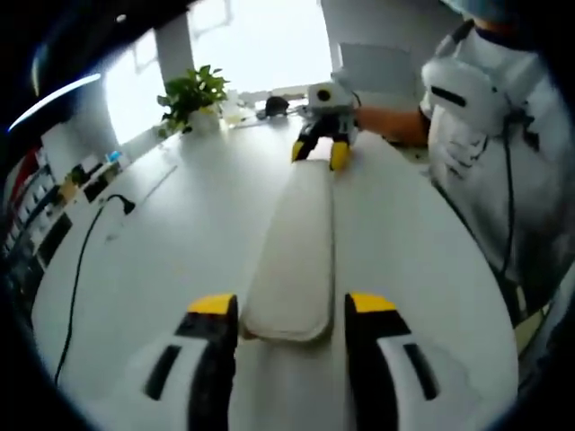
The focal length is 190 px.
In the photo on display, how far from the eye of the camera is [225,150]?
0.480 metres

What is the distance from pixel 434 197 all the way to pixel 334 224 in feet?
0.520

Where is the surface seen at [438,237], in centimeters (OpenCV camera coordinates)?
(16.0, 2.6, 16.0)

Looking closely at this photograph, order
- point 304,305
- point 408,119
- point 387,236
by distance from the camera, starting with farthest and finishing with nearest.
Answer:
point 408,119 > point 387,236 > point 304,305

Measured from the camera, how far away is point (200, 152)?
525 millimetres

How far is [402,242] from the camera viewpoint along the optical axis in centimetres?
16.7

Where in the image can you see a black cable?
(81, 259)

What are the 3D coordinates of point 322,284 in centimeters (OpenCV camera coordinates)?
(2.1, 5.0, 12.5)

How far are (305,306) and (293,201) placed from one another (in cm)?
11.7

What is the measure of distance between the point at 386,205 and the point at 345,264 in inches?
4.08

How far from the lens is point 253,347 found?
0.368ft

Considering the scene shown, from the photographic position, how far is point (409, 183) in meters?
0.244

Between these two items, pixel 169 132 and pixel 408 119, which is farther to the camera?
pixel 169 132

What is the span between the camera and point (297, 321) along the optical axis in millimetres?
105

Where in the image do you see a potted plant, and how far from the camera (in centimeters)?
[191,94], 66.6 centimeters

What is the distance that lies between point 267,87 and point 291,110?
1.642 m

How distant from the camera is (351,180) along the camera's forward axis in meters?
0.269

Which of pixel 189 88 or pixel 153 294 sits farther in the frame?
pixel 189 88

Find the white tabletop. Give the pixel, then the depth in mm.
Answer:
[162, 242], 216 mm

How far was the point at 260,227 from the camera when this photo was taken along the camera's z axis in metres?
0.214
